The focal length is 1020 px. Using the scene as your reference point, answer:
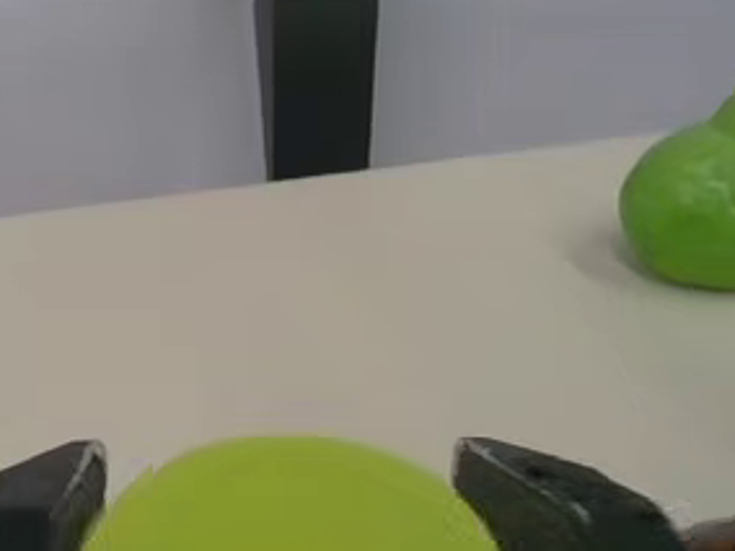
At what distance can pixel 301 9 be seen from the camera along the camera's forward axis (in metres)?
0.652

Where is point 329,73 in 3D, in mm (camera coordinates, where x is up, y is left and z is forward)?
(129, 26, 677)

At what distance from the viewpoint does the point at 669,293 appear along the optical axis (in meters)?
0.436

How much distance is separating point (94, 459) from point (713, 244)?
0.369 m

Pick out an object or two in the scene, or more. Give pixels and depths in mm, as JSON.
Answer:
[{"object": "green pear toy", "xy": [725, 187], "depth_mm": 417}]

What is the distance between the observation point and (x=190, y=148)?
0.677 m

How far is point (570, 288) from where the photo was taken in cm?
43.7

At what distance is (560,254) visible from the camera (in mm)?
464

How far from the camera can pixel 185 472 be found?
8.1 centimetres

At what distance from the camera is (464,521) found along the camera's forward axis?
0.078 m

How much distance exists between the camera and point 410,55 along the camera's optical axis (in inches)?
27.69

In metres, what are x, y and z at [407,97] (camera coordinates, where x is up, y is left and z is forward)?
(0.119, -0.024, 0.717)
